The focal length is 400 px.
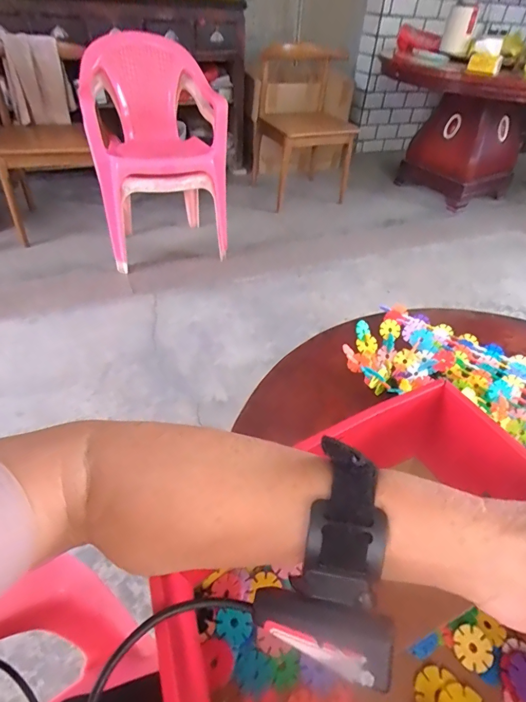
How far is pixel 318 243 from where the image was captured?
189.5 centimetres

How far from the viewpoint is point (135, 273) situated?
1.66 metres

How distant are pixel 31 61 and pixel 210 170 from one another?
2.915 feet

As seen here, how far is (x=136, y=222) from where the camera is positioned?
2.10 m

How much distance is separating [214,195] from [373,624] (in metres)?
1.57

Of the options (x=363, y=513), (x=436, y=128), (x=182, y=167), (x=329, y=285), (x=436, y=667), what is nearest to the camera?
(x=363, y=513)

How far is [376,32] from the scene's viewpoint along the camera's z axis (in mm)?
2246

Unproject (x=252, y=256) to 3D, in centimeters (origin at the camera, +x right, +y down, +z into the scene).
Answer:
(-4.5, -42.5, 180.1)

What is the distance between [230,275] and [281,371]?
1152mm

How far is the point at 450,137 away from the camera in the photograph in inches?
81.96

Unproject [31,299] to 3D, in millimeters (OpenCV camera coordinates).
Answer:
(-828, -182, 1426)

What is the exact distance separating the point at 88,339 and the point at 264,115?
1401 mm

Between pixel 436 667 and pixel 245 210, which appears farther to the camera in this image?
pixel 245 210

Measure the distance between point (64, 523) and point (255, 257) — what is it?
1678 millimetres

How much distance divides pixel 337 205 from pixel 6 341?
1703 mm

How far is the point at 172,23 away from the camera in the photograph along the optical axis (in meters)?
1.83

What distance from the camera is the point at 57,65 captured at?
1.67 m

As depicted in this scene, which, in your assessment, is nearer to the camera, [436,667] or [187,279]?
[436,667]

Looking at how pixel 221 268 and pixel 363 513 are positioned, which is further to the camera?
pixel 221 268

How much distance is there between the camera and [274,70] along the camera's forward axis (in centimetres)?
229.6

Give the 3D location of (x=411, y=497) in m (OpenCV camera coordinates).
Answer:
(0.070, 0.069, 0.188)

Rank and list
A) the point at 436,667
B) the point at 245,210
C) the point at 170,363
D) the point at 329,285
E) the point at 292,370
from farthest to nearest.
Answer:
the point at 245,210
the point at 329,285
the point at 170,363
the point at 292,370
the point at 436,667

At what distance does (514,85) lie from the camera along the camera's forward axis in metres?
1.68
